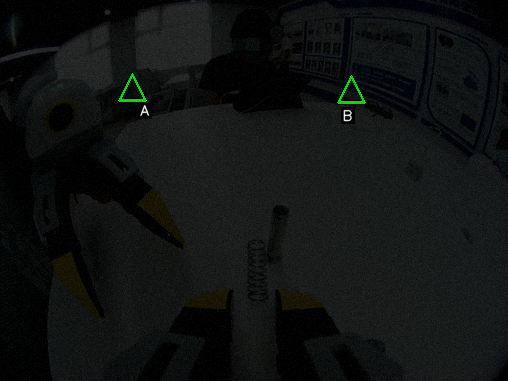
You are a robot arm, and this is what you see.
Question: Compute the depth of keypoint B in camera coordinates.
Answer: about 2.155 m

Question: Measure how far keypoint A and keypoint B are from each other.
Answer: about 4.086 m

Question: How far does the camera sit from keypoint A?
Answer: about 3.015 m

